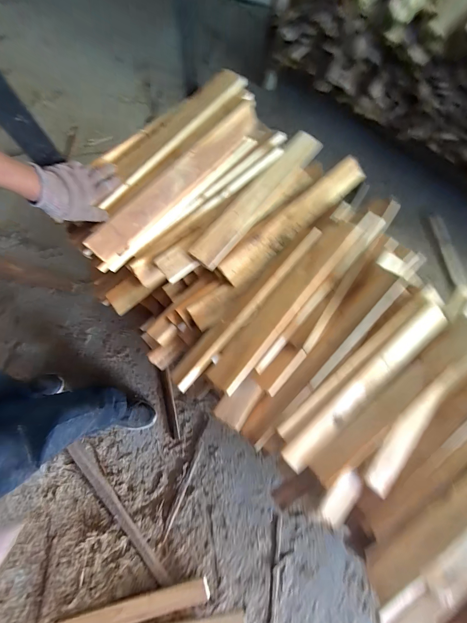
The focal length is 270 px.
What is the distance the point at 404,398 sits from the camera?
605mm

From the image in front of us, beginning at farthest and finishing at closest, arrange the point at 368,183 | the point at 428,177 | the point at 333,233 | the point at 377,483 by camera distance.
the point at 368,183 → the point at 428,177 → the point at 333,233 → the point at 377,483

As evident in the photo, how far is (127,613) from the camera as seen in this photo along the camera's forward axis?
884mm

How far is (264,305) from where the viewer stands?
0.619m

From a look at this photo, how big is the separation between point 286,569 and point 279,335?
0.925m

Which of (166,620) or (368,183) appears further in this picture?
(368,183)

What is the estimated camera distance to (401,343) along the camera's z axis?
24.11 inches

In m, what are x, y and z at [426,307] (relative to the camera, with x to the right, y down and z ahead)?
(0.442, -0.008, 0.622)

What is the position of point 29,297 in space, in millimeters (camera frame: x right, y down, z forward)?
(-836, -58, 1117)

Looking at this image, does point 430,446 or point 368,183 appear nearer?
point 430,446

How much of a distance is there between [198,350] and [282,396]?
0.715 ft

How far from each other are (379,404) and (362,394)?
0.048 m

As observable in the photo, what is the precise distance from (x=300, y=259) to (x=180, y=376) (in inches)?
15.32

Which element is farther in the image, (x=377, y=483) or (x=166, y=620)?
(x=166, y=620)

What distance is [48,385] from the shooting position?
1023 millimetres

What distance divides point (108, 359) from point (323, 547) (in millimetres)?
1049

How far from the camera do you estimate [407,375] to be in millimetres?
619

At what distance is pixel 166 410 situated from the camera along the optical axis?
3.472 feet

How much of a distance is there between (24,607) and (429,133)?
2245 mm

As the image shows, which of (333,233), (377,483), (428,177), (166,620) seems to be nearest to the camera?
(377,483)

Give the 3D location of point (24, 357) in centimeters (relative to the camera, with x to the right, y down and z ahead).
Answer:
(-81.2, 17.6, 105.6)

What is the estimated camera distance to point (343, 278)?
25.38 inches

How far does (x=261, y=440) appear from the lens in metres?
0.612
